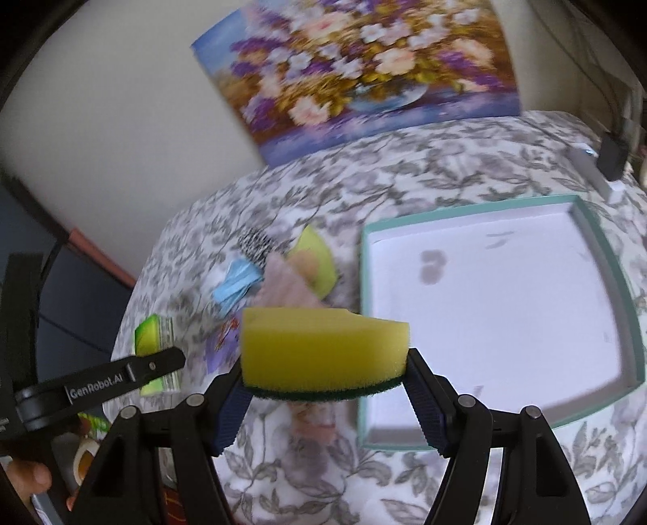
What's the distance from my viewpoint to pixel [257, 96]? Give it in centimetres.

40.1 cm

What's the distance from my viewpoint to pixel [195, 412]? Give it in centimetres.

6.4 cm

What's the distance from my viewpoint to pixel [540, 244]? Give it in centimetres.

20.2 cm

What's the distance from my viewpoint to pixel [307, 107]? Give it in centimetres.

41.7 cm

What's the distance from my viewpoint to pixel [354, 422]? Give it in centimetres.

21.0 cm

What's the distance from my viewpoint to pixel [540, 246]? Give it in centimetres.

20.1 cm

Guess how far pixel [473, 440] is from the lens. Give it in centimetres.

5.1 cm

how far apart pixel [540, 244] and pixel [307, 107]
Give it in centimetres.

47.6 cm

